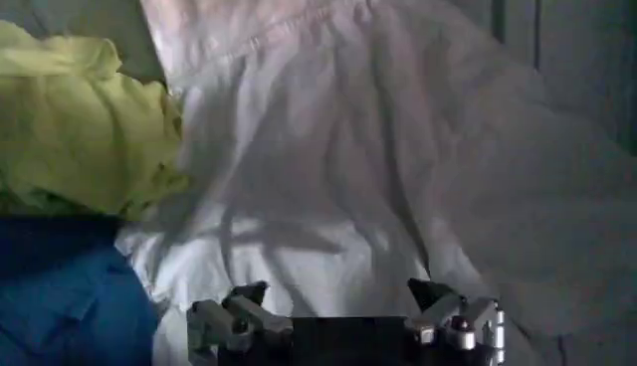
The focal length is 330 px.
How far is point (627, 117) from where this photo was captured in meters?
0.25

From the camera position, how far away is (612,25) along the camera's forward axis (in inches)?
9.84

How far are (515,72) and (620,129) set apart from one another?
88 millimetres

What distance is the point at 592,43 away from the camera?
0.25 m

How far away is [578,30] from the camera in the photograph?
0.838ft

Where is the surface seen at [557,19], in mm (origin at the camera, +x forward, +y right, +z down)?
(259, 192, -130)

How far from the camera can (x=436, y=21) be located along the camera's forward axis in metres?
0.27

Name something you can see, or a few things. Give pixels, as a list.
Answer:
- clothes (378,179)

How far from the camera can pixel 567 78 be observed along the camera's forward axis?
25.6 cm

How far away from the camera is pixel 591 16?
0.25 metres

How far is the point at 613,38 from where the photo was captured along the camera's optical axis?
0.25 metres

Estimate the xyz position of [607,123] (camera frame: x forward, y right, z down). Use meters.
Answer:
(0.248, 0.222, -0.045)

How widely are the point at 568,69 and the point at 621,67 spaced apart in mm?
34
